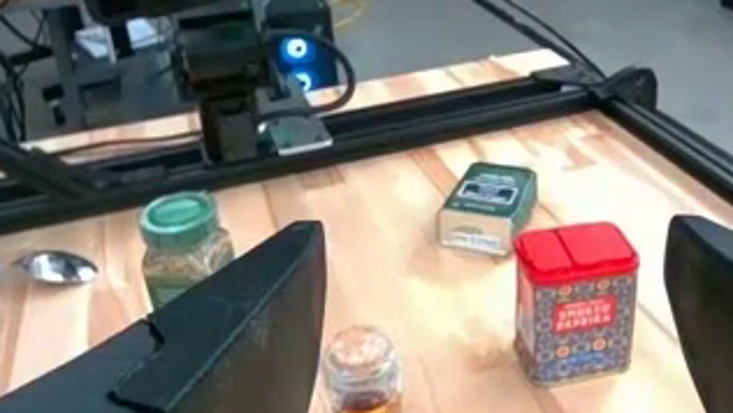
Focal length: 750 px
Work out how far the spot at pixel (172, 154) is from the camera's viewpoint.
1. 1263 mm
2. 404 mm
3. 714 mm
3. 714 mm
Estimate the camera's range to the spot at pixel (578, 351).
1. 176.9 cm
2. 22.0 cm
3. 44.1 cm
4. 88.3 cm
3. 44.1 cm
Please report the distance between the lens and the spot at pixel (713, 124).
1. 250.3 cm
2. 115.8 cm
1. 250.3 cm
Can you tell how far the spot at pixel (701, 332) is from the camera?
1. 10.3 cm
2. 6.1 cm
1. 10.3 cm
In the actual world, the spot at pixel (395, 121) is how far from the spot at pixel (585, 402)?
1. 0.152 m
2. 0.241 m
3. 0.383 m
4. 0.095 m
3. 0.383 m
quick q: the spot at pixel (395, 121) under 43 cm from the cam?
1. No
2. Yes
1. No
